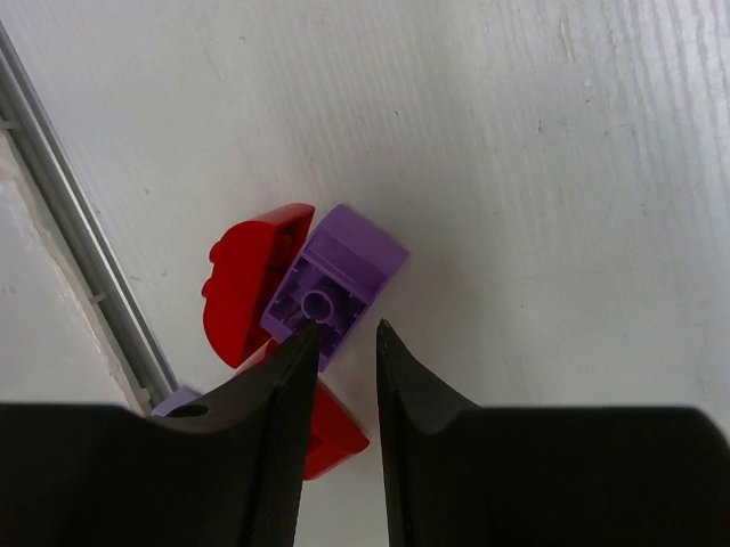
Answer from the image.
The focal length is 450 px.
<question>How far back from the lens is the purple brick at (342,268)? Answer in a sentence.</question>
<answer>The depth is 153 mm.</answer>
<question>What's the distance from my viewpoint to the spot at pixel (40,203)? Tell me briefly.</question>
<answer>Around 219 mm.</answer>
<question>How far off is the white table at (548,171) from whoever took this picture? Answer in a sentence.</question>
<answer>Its depth is about 141 mm.</answer>
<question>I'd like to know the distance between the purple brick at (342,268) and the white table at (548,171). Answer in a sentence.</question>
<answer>It comes to 73 mm.</answer>
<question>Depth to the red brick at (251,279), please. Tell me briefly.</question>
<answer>Looks like 155 mm.</answer>
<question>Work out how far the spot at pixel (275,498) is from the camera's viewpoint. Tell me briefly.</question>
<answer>Roughly 84 mm.</answer>
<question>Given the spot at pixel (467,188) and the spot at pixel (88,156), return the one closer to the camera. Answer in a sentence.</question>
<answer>The spot at pixel (467,188) is closer to the camera.</answer>
